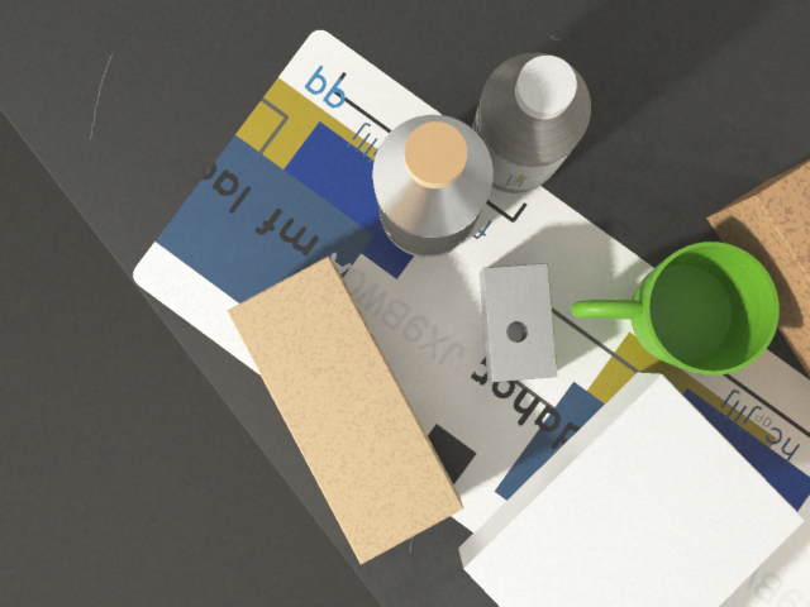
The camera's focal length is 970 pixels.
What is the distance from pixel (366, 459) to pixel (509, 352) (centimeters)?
11.0 centimeters
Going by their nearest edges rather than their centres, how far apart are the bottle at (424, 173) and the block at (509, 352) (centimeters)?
2.2 centimeters
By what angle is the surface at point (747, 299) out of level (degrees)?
85 degrees
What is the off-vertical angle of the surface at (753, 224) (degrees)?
0 degrees
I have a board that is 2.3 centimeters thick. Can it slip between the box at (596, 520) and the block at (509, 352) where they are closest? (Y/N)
Y
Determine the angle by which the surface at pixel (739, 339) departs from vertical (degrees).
6 degrees
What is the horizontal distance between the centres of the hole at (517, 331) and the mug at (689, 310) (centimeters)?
11.3 centimeters
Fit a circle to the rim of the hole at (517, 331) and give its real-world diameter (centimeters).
1.3 centimeters
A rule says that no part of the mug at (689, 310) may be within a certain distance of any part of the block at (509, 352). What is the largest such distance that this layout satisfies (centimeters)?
1.2 centimeters
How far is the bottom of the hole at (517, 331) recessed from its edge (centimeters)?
2.6 centimeters
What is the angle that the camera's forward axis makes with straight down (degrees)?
3 degrees
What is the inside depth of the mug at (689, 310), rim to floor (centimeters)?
6.1 centimeters
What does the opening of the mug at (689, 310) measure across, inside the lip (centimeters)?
7.4 centimeters
